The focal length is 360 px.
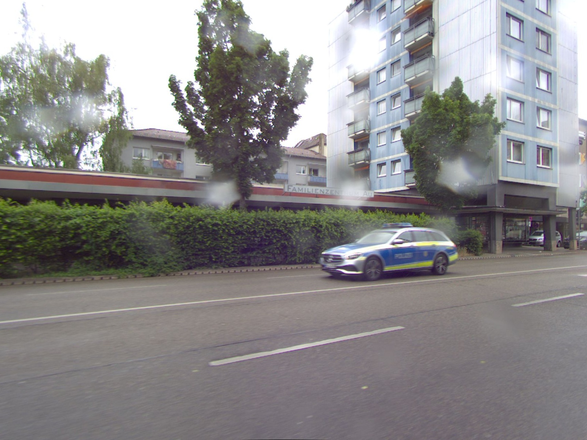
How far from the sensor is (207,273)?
12687 millimetres

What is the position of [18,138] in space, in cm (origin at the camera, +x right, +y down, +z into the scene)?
(-2170, -623, 2817)

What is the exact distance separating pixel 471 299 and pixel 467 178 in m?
16.1

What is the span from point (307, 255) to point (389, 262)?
565 centimetres

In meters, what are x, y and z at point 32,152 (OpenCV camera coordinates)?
(-19.82, -4.93, 27.03)

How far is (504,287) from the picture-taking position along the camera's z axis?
28.5 ft

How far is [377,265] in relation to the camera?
1048cm

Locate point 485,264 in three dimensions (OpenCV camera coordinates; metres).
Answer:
(7.79, 1.72, 14.79)

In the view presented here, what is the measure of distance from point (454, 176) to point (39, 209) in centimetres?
2018

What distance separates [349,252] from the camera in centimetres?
1087

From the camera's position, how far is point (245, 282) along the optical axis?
30.3 feet

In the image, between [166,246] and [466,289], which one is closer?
[466,289]

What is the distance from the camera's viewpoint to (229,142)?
1768 centimetres

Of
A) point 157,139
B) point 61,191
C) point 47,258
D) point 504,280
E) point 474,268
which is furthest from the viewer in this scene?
point 157,139

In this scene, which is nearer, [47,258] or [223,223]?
[47,258]

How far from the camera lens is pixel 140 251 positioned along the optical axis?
12.4 metres

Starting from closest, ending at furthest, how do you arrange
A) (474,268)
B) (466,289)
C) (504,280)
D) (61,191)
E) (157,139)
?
(466,289)
(504,280)
(474,268)
(61,191)
(157,139)

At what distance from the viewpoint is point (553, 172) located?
27.7 meters

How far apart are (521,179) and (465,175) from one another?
6.22 metres

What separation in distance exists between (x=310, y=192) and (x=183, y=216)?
1014 centimetres

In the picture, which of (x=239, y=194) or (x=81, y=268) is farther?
(x=239, y=194)

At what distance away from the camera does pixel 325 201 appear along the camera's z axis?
19491 millimetres

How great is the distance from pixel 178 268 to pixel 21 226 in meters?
4.83
